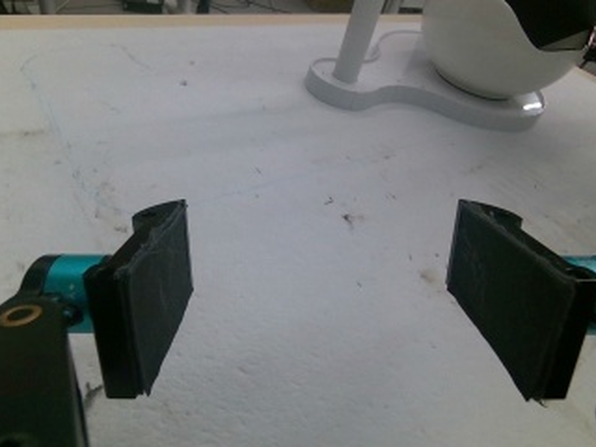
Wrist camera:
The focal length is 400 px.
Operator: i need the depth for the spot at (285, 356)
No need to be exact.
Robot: 6 inches
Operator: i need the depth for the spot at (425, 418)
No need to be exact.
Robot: 6 inches
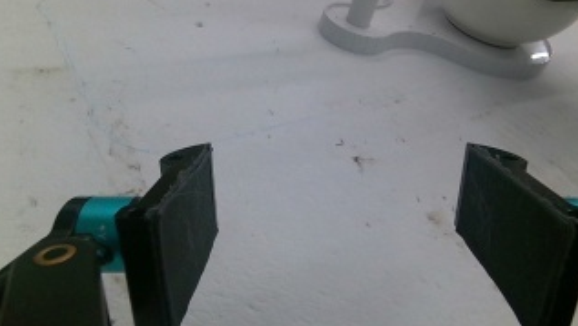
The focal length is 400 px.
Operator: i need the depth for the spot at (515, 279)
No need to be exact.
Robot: 3 inches
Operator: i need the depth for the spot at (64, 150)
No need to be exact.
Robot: 7 inches
